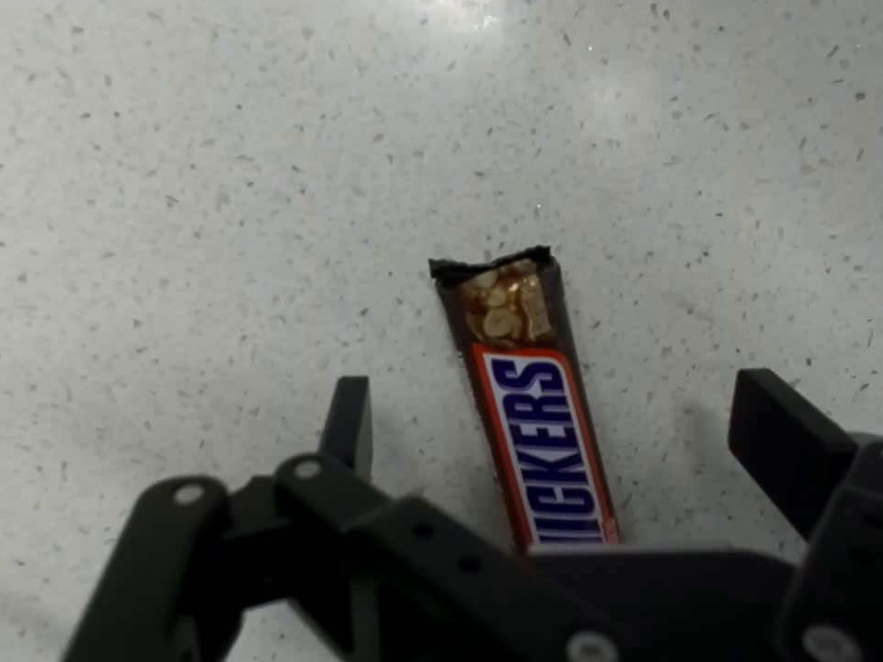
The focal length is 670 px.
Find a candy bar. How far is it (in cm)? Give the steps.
Position in the image: (533, 405)
Edge pixels: (478, 411), (582, 387)
Span in pixels = √((582 − 478)² + (411 − 387)²) = 107 px
Actual span ≈ 2.9 cm
Depth = focal length × actual span ÷ span in pixels = 670 × 2.9 ÷ 107 = 18.2 cm
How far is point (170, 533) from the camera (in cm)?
9.7
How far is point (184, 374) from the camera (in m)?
0.204
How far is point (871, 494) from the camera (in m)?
0.096
